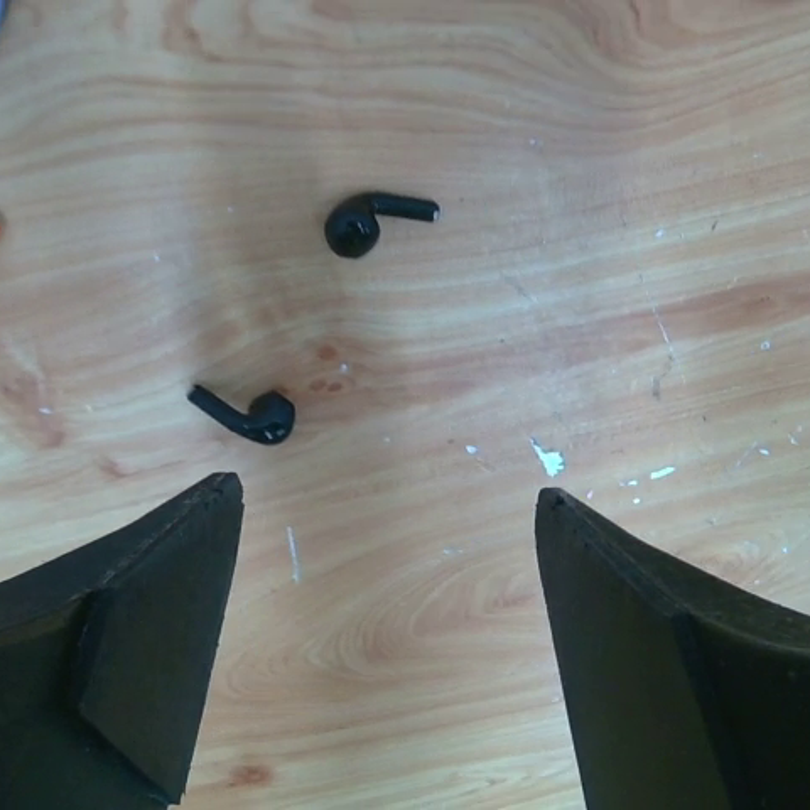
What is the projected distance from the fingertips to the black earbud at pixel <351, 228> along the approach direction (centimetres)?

7.4 centimetres

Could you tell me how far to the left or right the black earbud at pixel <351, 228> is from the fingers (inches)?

left by 0.4 inches

